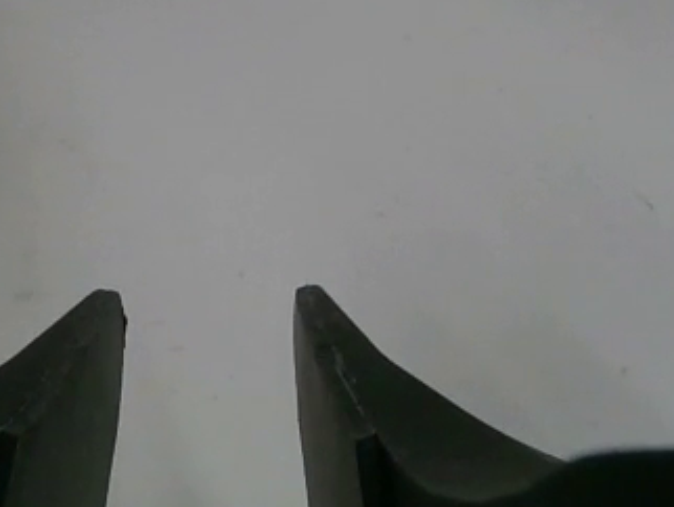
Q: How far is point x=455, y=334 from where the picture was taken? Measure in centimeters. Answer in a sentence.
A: The camera is 34.7 cm from point x=455, y=334.
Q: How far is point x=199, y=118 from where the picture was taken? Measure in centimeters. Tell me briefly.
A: Looks like 42.9 cm.
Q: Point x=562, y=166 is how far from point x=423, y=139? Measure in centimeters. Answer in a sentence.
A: The distance is about 6.4 cm.
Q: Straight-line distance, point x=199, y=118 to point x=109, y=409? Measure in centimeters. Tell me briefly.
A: Just about 31.6 cm.
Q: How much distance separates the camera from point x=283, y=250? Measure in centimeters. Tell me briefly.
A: Looks like 37.8 cm.
